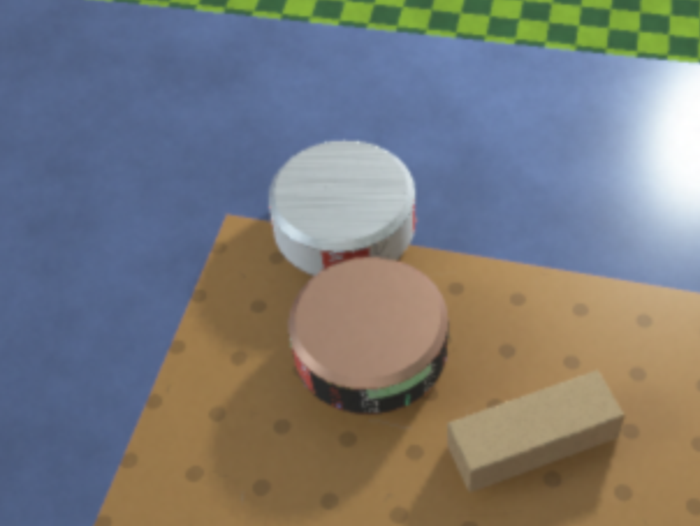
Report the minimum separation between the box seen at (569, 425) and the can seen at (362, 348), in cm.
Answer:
2.9
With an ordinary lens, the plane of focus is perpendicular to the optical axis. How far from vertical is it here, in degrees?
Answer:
52
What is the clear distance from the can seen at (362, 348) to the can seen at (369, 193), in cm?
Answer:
0.6
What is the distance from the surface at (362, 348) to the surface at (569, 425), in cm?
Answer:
11.2
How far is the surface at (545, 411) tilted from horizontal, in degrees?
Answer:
0
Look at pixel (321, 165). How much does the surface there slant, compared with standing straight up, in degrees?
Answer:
90
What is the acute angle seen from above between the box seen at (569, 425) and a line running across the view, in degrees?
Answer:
19
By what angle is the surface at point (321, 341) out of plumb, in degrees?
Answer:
90
